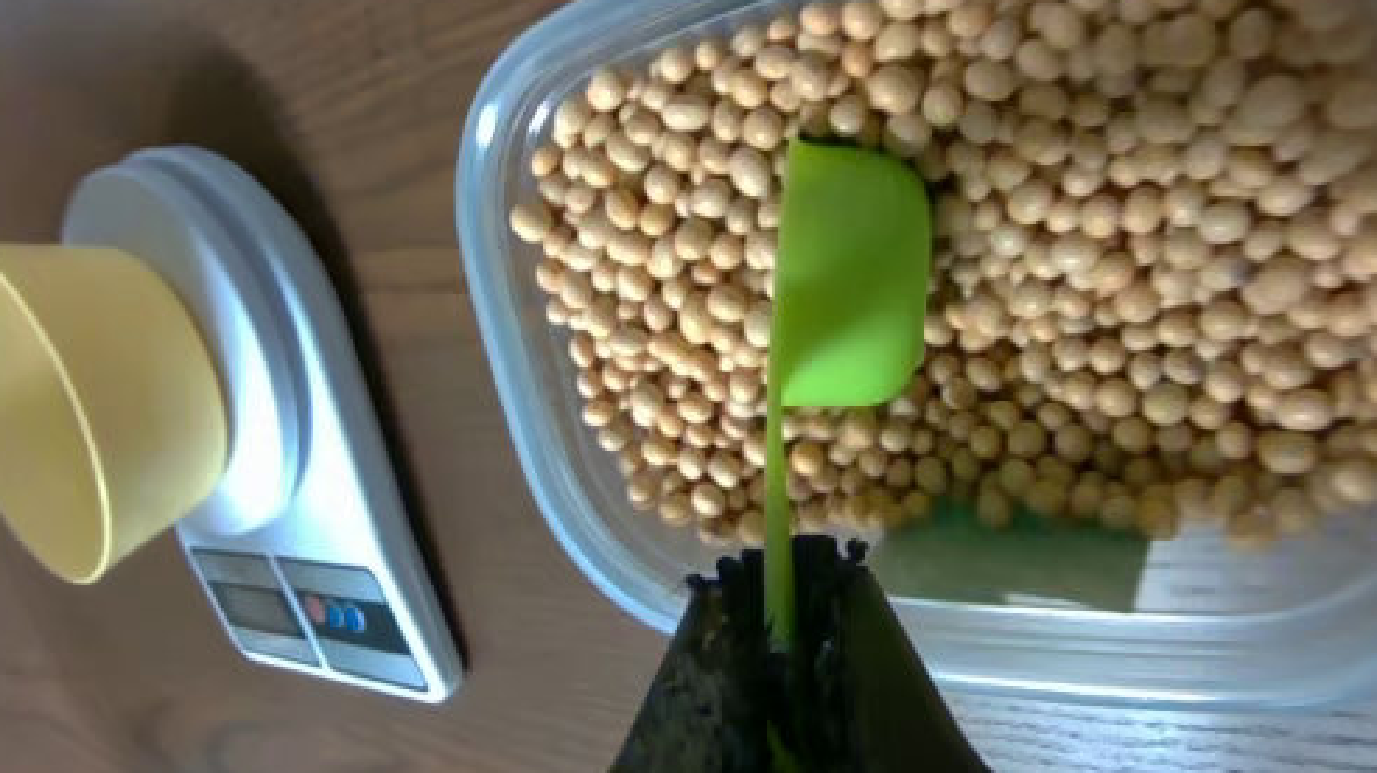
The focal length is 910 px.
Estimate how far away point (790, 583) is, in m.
0.09
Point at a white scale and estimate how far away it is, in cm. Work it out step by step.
Position in the image: (298, 536)
Edge pixels: (153, 149), (362, 684)
Size in pixels = √((362 - 153)² + (684 - 149)²) = 574 px
Physical size ≈ 21.8 cm
Distance from the camera = focal length × physical size / size in pixels = 910 × 21.8 / 574 = 34.6 cm
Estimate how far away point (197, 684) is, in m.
0.50
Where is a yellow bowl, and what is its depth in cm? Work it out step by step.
Position in the image: (74, 368)
Edge pixels: (8, 245), (153, 535)
Size in pixels = √((153 - 8)² + (535 - 245)²) = 324 px
Physical size ≈ 10.2 cm
Distance from the camera = focal length × physical size / size in pixels = 910 × 10.2 / 324 = 28.6 cm
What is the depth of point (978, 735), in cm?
23.3
